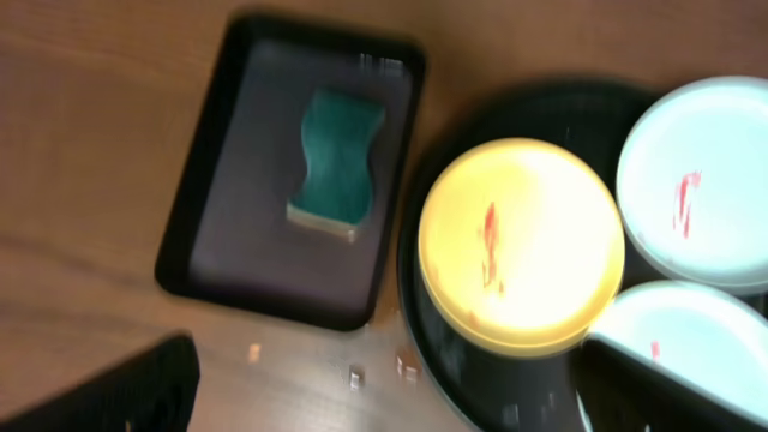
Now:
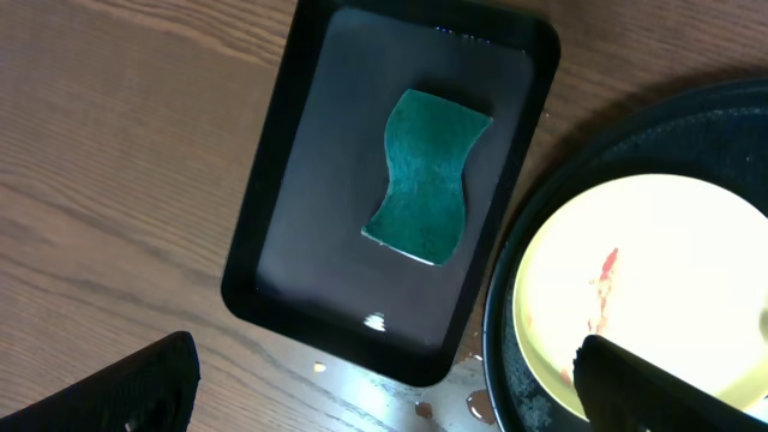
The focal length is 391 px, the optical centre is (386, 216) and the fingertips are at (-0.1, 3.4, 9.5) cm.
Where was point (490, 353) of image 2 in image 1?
[408, 307]
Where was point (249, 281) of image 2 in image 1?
[183, 270]
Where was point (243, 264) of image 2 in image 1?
[176, 254]
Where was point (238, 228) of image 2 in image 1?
[170, 222]
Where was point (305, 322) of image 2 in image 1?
[239, 299]
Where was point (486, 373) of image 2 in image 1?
[408, 326]
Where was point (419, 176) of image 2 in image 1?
[332, 158]
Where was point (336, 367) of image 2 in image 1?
[269, 345]
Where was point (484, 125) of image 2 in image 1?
[379, 116]
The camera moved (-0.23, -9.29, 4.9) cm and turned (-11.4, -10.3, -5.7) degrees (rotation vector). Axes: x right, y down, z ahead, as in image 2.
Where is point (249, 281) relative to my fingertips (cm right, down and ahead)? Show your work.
Match in image 1: (183, 270)
Lens distortion: small
With the camera's turn undone = (183, 270) rotated by (11.4, 10.3, 5.7) degrees = (266, 175)
Disparity in y = 175 − 281 = -106 px
Pixels from centre = 175 − 216 = -41 px
Depth = (focal length × move down − pixels from centre × move ahead) ÷ disparity = (391 × (-9.29) − (-41) × 4.9) ÷ (-106) = (-3632.39 − (-200.9)) ÷ (-106) = -3431.49 ÷ (-106) = 32.4 cm
Right of the camera = (x − centre x) × depth ÷ focal length = (249 − 386) × 32.4 ÷ 391 = -11.4 cm
Down from the camera = (y − centre y) × depth ÷ focal length = (281 − 216) × 32.4 ÷ 391 = 5.4 cm
From the fingertips = (right, down, depth) − fingertips = (-11.4, 5.4, 32.4) − (-0.1, 3.4, 9.5) = (-11.3, 2.0, 22.9) cm
Would closing now pinch that exact spot? no
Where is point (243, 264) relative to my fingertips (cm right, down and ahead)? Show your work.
Match in image 1: (176, 254)
Lens distortion: small
With the camera's turn undone = (176, 254) rotated by (11.4, 10.3, 5.7) degrees = (260, 160)
Disparity in y = 160 − 264 = -104 px
Pixels from centre = 160 − 216 = -56 px
Depth = (focal length × move down − pixels from centre × move ahead) ÷ disparity = (391 × (-9.29) − (-56) × 4.9) ÷ (-104) = (-3632.39 − (-274.4)) ÷ (-104) = -3357.99 ÷ (-104) = 32.3 cm
Right of the camera = (x − centre x) × depth ÷ focal length = (243 − 386) × 32.3 ÷ 391 = -11.8 cm
Down from the camera = (y − centre y) × depth ÷ focal length = (264 − 216) × 32.3 ÷ 391 = 4.0 cm
From the fingertips = (right, down, depth) − fingertips = (-11.8, 4.0, 32.3) − (-0.1, 3.4, 9.5) = (-11.7, 0.6, 22.8) cm
Would closing now pinch that exact spot? no
